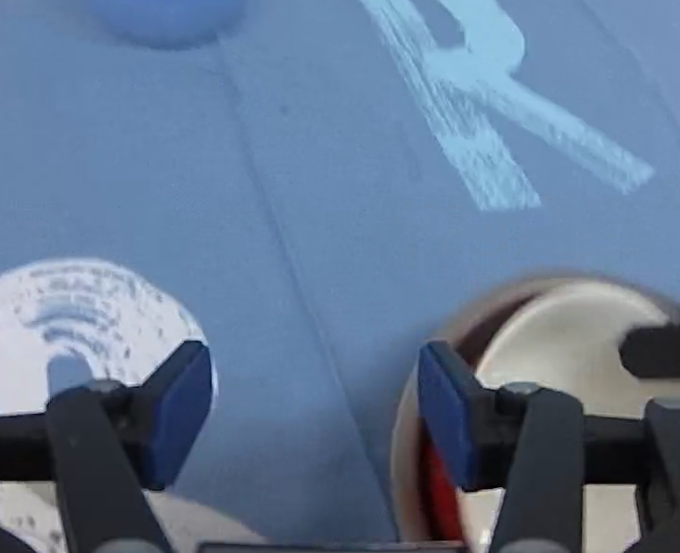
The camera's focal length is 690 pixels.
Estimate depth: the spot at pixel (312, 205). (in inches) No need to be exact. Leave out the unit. 12
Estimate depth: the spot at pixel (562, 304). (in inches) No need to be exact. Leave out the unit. 8
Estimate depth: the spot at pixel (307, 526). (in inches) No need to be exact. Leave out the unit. 9
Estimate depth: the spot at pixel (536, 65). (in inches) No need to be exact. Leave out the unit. 15
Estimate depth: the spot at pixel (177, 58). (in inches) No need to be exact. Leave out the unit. 13
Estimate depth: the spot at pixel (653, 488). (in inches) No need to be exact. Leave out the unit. 3
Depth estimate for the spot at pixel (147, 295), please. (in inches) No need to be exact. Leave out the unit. 10
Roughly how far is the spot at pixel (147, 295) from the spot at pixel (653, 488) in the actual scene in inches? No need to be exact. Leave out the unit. 8
